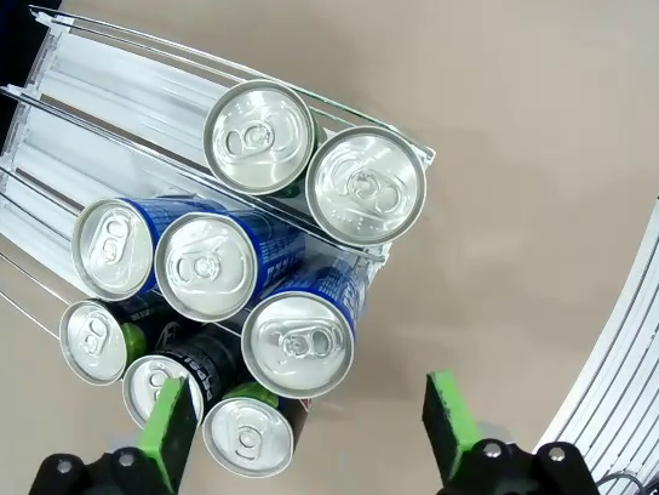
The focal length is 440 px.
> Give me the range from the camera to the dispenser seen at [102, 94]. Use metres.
~0.33 metres.
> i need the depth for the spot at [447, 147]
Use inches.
~12 inches.
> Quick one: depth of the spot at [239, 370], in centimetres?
~27 centimetres.
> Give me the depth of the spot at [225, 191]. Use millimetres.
~330 millimetres.
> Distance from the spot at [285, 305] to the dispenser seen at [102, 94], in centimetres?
~28 centimetres.
